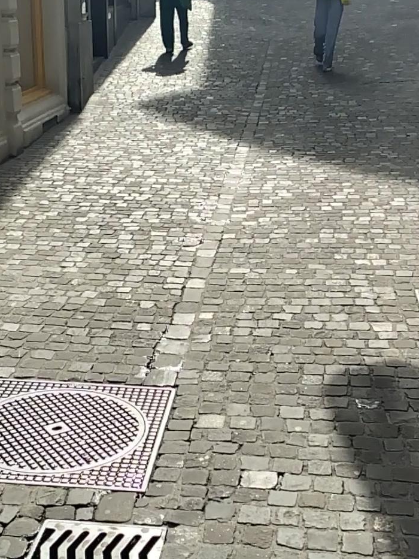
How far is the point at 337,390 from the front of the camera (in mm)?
3831

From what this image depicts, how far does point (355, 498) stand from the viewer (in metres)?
3.07

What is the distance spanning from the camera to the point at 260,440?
3.47 meters

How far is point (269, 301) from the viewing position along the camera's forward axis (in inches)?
188

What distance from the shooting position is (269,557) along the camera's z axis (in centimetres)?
278

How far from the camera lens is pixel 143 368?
13.4ft

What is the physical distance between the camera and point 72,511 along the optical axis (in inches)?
118
